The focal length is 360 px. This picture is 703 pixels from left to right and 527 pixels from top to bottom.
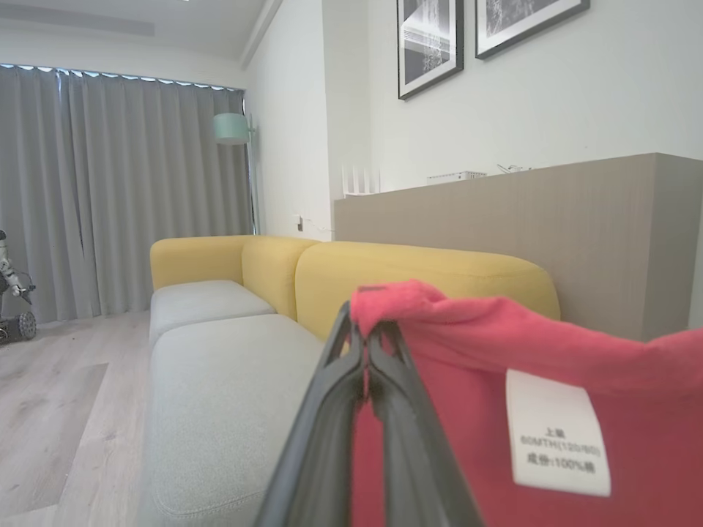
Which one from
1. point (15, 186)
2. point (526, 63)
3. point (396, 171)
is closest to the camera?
point (526, 63)

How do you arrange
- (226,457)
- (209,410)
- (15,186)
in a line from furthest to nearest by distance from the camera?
(15,186) > (209,410) > (226,457)

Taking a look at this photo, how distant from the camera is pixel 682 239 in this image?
2.441 feet

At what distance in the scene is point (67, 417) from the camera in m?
1.453

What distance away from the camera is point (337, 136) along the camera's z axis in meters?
2.003

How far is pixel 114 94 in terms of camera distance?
3179 mm

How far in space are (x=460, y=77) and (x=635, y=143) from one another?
76.1cm

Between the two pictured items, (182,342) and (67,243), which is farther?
(67,243)

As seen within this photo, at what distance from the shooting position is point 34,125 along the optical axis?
9.580 feet

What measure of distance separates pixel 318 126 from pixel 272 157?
978mm

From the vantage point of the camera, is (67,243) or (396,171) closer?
(396,171)

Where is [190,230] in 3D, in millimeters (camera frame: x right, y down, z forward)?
(-1545, -319, 3508)

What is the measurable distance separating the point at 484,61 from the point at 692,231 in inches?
37.05

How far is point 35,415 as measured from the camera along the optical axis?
58.14 inches

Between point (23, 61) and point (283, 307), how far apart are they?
10.045 ft

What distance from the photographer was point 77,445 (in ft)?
4.121

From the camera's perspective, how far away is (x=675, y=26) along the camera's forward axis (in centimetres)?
81.6

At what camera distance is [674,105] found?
0.829m

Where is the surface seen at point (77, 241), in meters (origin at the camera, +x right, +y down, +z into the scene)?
(-2.350, -0.186, 3.102)

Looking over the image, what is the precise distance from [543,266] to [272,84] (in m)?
2.625

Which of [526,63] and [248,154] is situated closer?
[526,63]

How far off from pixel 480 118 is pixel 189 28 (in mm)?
2833

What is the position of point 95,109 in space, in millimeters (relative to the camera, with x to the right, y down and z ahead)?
(-2193, -1324, 3119)
